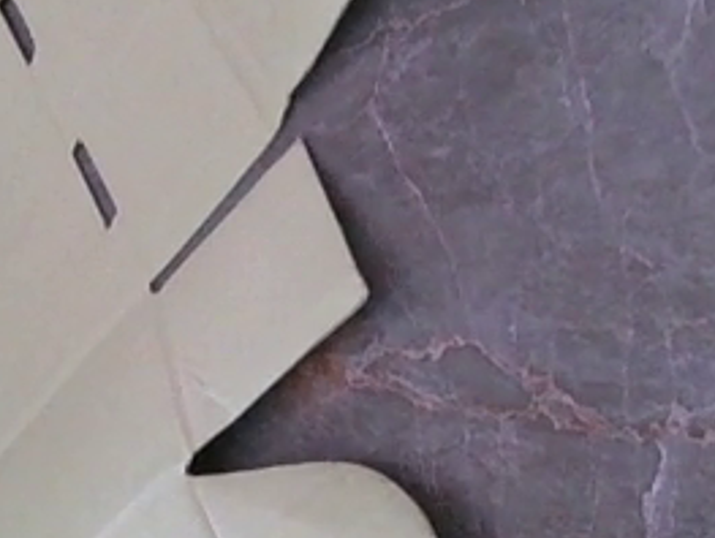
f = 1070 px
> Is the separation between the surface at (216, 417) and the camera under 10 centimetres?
nope
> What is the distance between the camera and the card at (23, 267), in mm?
232 millimetres
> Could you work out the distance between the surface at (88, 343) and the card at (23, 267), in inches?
1.1 inches
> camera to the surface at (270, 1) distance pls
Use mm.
190 millimetres
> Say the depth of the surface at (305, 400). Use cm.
17.8 centimetres
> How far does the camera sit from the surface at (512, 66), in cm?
15.8 centimetres
